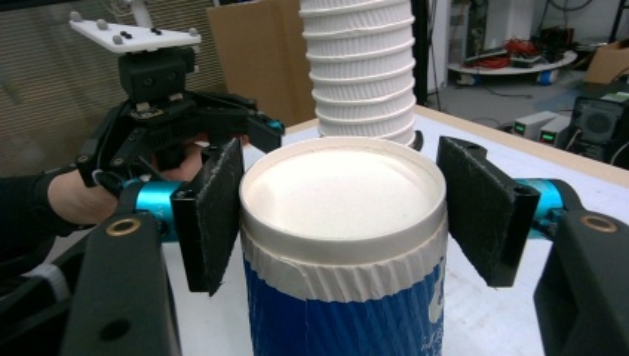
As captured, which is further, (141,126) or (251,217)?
(141,126)

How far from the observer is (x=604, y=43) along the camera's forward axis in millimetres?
2460

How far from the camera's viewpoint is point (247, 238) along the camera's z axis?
0.086m

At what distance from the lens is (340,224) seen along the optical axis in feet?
0.260

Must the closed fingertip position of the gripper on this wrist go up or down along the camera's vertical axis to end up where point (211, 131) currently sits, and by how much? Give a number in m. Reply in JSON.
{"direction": "up", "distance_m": 0.045}

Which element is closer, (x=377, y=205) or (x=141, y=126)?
(x=377, y=205)

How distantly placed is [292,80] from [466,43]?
175.5 cm

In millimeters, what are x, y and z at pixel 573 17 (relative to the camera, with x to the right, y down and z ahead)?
(2207, -1368, 2732)

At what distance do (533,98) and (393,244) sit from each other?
2.756 metres

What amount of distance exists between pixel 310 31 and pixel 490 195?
0.180 meters

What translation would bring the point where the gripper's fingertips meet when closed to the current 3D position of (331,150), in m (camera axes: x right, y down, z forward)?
(-0.003, -0.016, 0.005)

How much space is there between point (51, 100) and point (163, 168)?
7.981 feet

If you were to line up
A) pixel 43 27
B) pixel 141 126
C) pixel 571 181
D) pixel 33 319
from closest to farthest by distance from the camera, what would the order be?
pixel 33 319 < pixel 141 126 < pixel 571 181 < pixel 43 27

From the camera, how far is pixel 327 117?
241 millimetres

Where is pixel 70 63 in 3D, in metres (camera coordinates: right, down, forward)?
(-1.546, -0.725, 2.026)

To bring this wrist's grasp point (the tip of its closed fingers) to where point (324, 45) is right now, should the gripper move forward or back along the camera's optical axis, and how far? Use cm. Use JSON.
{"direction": "forward", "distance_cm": 10.2}

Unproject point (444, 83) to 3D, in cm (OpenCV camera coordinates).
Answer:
(102.9, -74.3, 254.9)

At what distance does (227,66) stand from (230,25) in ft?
0.688

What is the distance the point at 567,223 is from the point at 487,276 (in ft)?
0.075

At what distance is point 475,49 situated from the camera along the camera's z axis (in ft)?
9.105

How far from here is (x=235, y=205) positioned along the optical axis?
96mm

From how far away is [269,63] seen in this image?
1.853 metres

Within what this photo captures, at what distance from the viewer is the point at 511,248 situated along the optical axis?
0.075 metres

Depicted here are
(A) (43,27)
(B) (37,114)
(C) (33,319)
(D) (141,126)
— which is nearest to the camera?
(C) (33,319)

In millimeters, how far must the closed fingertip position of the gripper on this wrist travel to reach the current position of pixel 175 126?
188

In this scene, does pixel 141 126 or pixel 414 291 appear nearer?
pixel 414 291

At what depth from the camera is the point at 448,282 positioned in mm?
287
